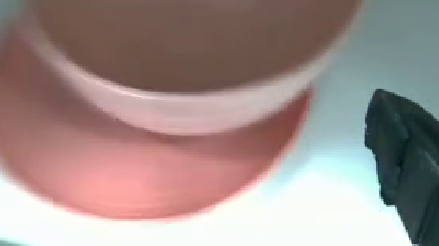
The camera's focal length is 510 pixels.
Q1. So how far away from us is pixel (x=330, y=219) in this picture? Reply in plain English.
A1. The distance from the camera to pixel (x=330, y=219) is 8.6 inches.

Q2. Check whether pixel (x=431, y=43) lies at a greater depth than pixel (x=261, y=152).
A2. yes

Q3. Need depth of pixel (x=126, y=140) from the camera. Reply in plain English.
A3. The depth of pixel (x=126, y=140) is 9.0 inches.

Q4. What's the depth to pixel (x=359, y=179)? Reply in plain English.
A4. The distance between the lens and pixel (x=359, y=179) is 8.9 inches.

Q5. Guess how far pixel (x=187, y=191) is from the lens. Reply in plain English.
A5. Pixel (x=187, y=191) sits 8.4 inches from the camera.

Q6. Estimate the distance between the camera and pixel (x=27, y=237). Reply in plain English.
A6. Pixel (x=27, y=237) sits 8.4 inches from the camera.

Q7. Estimate how far pixel (x=27, y=237) lies from pixel (x=359, y=179) in the physical scene. Reply in plain English.
A7. Taking depth into account, pixel (x=359, y=179) and pixel (x=27, y=237) are 5.7 inches apart.

